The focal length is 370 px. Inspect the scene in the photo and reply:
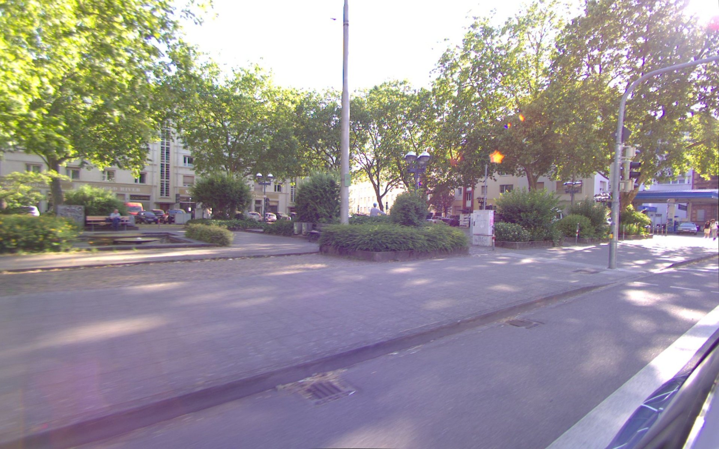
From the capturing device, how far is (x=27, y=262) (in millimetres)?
8449

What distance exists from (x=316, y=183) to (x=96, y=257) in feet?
34.0

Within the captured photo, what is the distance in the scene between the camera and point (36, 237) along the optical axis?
33.9 feet

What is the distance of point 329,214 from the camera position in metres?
18.5

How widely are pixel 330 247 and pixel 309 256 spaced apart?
49.9 inches

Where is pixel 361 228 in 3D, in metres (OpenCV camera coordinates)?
(0.20, 0.26, 11.43)

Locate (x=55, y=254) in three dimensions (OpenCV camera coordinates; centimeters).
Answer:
(-787, 86, 980)

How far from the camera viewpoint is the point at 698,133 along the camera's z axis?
1110 inches

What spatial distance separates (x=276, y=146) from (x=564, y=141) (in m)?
24.2

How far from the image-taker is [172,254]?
10486 millimetres

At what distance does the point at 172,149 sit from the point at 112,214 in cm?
3846

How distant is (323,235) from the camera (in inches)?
493

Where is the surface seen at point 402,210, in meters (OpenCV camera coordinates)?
(1.68, -0.33, 12.99)

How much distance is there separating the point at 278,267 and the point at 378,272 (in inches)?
93.4

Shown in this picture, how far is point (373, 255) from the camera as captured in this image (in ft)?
34.9

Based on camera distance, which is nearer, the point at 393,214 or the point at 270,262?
the point at 270,262

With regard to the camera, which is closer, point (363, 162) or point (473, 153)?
point (473, 153)

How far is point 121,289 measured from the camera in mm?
5971

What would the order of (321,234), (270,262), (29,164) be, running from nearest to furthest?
(270,262)
(321,234)
(29,164)

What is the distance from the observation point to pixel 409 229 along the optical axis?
1175cm

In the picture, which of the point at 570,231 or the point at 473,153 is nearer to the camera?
the point at 570,231

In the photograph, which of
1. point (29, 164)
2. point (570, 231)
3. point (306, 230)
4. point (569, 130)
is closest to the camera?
point (306, 230)

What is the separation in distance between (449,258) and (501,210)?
29.0ft
